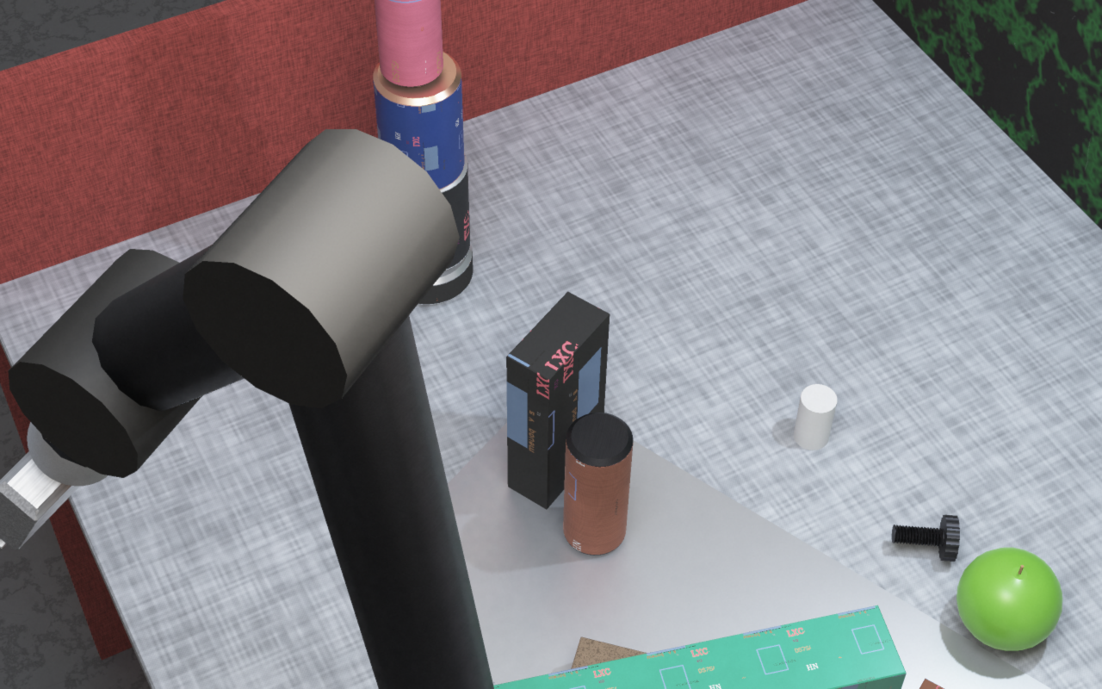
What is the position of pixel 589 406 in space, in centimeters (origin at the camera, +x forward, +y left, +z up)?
(147.4, -3.2, -5.1)

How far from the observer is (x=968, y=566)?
1.41m

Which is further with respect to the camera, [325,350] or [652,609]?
[652,609]

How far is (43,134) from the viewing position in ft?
5.13

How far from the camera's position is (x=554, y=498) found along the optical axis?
4.950ft

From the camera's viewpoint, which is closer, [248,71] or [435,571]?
[435,571]

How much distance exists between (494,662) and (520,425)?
0.628ft

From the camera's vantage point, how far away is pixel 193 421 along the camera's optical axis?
5.125 feet

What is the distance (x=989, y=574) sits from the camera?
4.548 feet

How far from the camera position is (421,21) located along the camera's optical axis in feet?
4.63

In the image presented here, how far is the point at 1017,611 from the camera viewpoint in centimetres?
137.1

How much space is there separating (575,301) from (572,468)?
0.13 metres

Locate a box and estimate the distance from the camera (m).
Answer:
(553, 393), 1.390 m

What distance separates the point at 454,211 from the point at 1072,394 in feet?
1.90

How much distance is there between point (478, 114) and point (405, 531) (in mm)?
1080

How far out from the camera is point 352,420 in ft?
2.38

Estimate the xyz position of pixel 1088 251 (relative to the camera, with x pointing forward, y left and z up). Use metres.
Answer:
(1.708, -0.519, 0.090)

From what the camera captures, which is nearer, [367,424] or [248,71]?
[367,424]
